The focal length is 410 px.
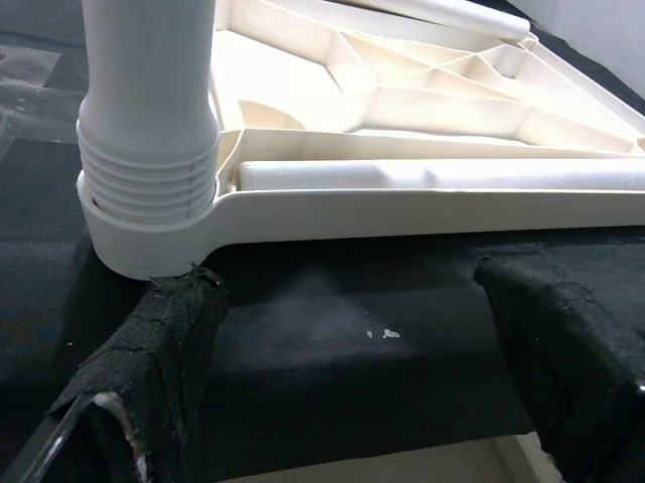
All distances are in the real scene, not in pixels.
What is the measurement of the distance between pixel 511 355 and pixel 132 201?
11.2 centimetres

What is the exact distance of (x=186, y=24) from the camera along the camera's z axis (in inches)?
3.97

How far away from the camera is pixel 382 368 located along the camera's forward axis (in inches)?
6.25

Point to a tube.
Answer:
(433, 176)

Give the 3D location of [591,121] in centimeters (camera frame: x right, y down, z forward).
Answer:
(21.2, -9.8, 32.2)

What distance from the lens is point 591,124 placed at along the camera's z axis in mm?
304

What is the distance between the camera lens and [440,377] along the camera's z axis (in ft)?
0.555

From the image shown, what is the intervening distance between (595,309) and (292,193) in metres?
0.108

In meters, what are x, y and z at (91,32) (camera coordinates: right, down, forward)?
(-0.056, -0.052, 0.100)

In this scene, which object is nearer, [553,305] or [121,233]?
[553,305]

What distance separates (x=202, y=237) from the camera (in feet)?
0.492

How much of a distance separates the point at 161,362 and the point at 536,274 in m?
0.074

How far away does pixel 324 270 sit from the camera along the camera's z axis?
17.9 cm

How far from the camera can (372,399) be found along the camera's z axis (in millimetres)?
164

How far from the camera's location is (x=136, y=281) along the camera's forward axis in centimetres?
14.9

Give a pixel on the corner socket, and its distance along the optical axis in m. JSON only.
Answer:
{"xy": [152, 236], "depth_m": 0.135}

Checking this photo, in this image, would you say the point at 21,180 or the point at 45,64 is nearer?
the point at 21,180

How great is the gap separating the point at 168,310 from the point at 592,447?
0.074 metres
